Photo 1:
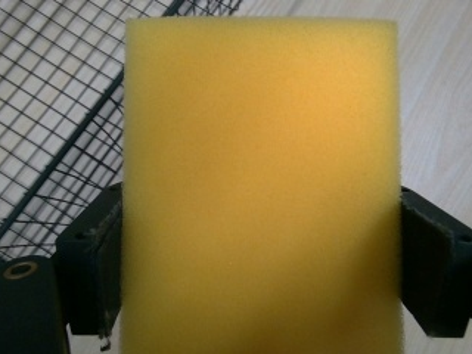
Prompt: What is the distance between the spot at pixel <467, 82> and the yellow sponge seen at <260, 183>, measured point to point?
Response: 24.5 cm.

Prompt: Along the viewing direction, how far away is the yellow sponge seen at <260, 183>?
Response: 7.2 cm.

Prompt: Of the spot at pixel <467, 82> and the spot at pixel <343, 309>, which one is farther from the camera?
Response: The spot at pixel <467, 82>.

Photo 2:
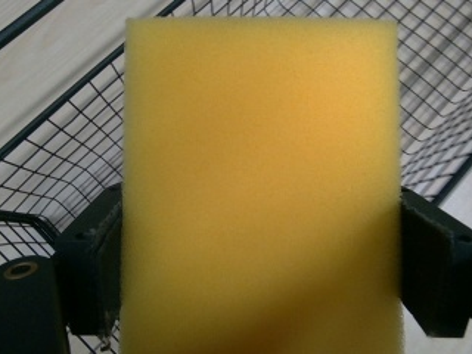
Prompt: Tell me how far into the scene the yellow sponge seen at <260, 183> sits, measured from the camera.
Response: 7.3 cm.

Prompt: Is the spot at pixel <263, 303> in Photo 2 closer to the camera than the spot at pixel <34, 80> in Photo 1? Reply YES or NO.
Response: YES.

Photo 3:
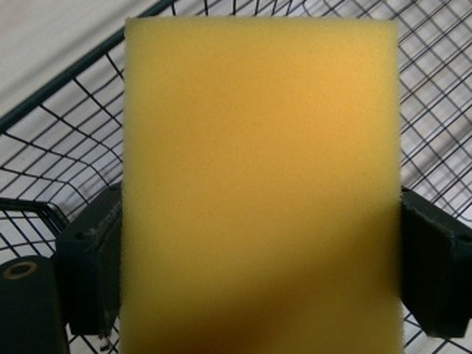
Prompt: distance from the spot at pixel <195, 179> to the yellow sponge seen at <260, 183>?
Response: 1.5 cm.

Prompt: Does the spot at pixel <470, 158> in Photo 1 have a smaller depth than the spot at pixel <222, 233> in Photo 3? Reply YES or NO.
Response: NO.

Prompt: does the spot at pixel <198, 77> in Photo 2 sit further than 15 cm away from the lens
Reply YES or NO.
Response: NO.

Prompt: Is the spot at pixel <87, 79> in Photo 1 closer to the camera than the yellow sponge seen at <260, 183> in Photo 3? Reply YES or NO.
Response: NO.

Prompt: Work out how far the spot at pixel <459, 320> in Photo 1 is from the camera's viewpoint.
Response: 7.0 cm.

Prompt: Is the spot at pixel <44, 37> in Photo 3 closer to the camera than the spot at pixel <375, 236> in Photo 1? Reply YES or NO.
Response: NO.

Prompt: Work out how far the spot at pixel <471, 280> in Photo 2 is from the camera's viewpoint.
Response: 6.7 cm.

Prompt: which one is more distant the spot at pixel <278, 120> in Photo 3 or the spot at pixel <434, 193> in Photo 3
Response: The spot at pixel <434, 193> in Photo 3.

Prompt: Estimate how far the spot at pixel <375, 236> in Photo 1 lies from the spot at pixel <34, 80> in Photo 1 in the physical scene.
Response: 23.3 cm.

